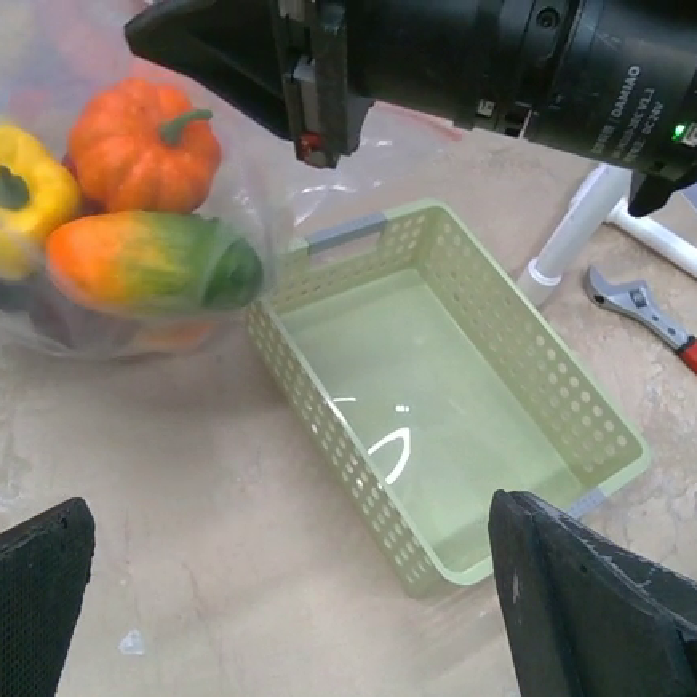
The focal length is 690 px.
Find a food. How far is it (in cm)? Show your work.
Pixel: (146, 152)
Opposite edges: (67, 144), (219, 144)
Size in pixels = 219 - 67 = 152 px
Actual size ≈ 8.2 cm
Depth = focal length · actual size / size in pixels = 690 · 8.2 / 152 = 37.2 cm
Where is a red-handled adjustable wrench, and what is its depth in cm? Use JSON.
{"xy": [625, 299], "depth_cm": 70.9}
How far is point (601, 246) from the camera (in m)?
0.759
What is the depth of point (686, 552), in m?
0.585
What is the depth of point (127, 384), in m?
0.549
